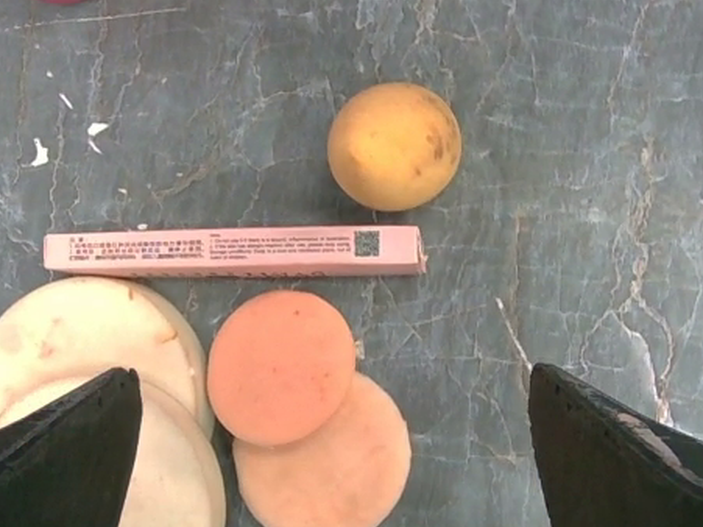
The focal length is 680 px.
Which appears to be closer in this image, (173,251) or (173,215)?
(173,251)

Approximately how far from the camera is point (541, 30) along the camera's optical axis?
0.229 metres

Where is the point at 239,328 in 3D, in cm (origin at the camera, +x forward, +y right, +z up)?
(22.7, -3.8, -2.2)

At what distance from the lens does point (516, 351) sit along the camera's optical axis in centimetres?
22.0

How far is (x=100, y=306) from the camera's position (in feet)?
0.762

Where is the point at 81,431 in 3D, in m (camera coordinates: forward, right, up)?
(0.112, -0.046, -0.028)

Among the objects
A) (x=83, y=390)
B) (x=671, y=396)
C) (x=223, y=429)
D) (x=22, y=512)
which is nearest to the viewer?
(x=22, y=512)

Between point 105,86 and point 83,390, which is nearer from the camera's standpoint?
point 83,390

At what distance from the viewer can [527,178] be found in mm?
225

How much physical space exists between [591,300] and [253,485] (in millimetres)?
126

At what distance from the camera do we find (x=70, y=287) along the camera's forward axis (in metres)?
0.235

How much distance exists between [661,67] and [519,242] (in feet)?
0.235

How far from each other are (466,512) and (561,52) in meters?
0.155

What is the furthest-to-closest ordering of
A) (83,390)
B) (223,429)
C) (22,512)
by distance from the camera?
1. (223,429)
2. (83,390)
3. (22,512)

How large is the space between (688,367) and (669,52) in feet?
0.331

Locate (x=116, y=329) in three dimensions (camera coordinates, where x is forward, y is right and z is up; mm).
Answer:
(231, -81, -23)

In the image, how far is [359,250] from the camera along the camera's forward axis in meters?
0.212

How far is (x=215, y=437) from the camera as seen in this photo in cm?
23.6

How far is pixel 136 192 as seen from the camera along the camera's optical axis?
0.816 ft

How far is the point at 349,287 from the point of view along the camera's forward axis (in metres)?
0.232

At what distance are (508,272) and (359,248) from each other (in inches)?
2.01

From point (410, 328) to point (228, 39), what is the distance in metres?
0.123

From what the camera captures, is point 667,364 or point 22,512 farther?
point 667,364
